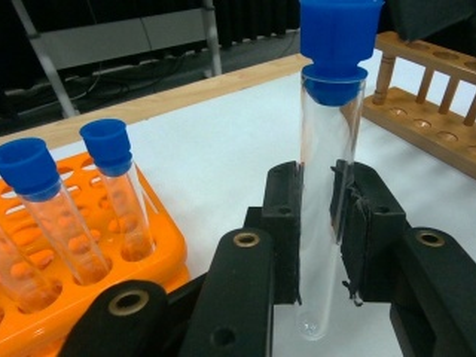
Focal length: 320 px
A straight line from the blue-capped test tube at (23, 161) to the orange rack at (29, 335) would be 8.1 centimeters long.
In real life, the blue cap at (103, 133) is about 2.3 centimeters long.
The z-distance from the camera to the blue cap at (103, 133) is 12.2 centimeters.
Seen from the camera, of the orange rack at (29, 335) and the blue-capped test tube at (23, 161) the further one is the orange rack.
